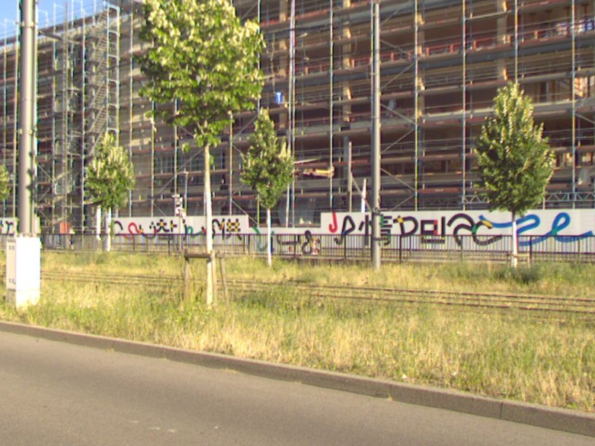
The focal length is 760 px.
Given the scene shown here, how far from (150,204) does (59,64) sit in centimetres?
1948

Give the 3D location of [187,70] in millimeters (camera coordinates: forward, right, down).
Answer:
(12540, -1844, -2467)

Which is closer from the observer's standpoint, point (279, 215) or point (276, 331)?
point (276, 331)

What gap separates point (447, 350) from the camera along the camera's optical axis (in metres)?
9.00

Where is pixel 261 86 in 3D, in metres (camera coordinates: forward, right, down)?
(13.02, -0.64, -2.28)

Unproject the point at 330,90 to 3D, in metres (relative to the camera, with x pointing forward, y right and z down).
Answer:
(51.08, 2.10, -8.56)

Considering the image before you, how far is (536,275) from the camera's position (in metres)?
23.2

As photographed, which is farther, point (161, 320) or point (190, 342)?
point (161, 320)

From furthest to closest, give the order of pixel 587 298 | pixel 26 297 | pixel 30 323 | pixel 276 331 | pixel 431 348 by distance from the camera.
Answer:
pixel 587 298
pixel 26 297
pixel 30 323
pixel 276 331
pixel 431 348

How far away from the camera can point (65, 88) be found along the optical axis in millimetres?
64575

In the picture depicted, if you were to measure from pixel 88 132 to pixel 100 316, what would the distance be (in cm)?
5985

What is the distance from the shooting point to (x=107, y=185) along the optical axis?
3590 cm

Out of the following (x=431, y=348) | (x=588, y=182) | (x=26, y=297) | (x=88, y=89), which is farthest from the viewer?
(x=88, y=89)

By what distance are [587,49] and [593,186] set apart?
8.17 m

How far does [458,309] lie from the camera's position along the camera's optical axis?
16741mm

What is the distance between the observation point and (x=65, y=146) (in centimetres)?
6427

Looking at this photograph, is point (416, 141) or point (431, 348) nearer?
point (431, 348)

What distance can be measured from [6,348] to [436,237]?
27634 mm

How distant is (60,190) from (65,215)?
2.40 meters

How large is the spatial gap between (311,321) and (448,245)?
30.5 metres

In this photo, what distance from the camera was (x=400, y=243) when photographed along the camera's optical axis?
42207 millimetres

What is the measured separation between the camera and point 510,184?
81.6 ft

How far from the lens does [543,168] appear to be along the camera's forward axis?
24.5 metres
